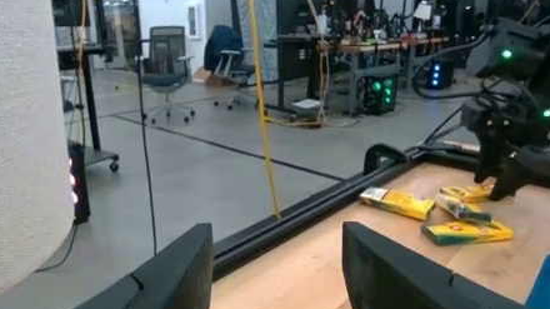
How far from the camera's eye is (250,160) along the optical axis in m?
3.351

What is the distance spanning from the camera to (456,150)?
2.601ft

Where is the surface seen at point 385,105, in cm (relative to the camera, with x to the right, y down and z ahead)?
(128.1, -56.9, 490.5)

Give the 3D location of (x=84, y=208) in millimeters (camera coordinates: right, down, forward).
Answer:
(-1102, 310, 2235)

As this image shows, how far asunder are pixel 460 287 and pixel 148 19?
5.891m

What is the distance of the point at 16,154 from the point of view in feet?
0.484

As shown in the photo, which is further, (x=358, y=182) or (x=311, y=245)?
(x=358, y=182)

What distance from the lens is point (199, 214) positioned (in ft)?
7.858

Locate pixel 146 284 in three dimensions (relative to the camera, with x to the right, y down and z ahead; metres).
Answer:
(-0.022, 0.023, 0.068)

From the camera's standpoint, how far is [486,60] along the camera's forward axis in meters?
0.520

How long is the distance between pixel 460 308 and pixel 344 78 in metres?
4.883

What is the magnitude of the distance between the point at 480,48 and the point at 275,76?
4.393 metres

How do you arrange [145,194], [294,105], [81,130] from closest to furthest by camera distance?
[145,194] < [81,130] < [294,105]

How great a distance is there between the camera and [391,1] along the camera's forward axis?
17.209 ft

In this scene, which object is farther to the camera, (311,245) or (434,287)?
(311,245)

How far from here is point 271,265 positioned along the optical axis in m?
0.438

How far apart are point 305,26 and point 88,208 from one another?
3.176 meters

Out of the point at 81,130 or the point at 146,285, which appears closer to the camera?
the point at 146,285

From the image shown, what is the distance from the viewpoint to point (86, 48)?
2.655m

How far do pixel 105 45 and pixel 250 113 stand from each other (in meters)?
2.394

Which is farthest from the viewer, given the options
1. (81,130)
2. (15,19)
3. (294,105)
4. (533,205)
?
(294,105)

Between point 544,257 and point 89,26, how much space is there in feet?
9.628

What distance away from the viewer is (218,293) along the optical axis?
388mm
